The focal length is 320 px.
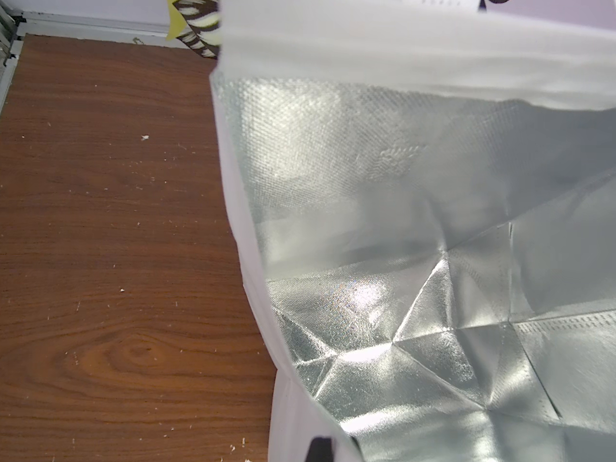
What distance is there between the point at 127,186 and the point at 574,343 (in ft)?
1.506

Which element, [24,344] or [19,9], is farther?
[19,9]

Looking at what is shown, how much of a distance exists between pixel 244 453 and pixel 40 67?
0.496 meters

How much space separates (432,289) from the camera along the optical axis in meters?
0.327

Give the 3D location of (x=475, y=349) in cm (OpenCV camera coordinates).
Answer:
(16.7, 11.0, 30.2)

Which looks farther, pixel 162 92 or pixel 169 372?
pixel 162 92

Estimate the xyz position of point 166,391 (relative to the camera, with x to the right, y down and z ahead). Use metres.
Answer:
(-0.134, 0.145, 0.312)

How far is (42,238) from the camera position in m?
0.366

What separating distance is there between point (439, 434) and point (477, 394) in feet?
0.166

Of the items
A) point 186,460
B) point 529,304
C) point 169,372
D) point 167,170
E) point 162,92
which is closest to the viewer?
point 529,304

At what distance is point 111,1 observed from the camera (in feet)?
1.545

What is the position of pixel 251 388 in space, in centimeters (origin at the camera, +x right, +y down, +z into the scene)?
(-5.5, 14.7, 31.7)

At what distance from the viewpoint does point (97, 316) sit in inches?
13.24

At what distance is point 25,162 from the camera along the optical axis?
0.401m

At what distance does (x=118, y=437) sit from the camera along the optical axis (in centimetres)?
29.6

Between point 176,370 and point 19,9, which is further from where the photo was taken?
point 19,9

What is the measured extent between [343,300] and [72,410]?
266 millimetres

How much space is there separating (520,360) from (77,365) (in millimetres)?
411

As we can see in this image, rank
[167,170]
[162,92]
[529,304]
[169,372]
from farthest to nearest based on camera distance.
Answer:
[162,92], [167,170], [169,372], [529,304]

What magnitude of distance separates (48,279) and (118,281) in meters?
0.067

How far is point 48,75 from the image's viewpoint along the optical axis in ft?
1.479

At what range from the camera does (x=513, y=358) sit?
0.274 m

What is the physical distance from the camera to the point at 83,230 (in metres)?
0.371
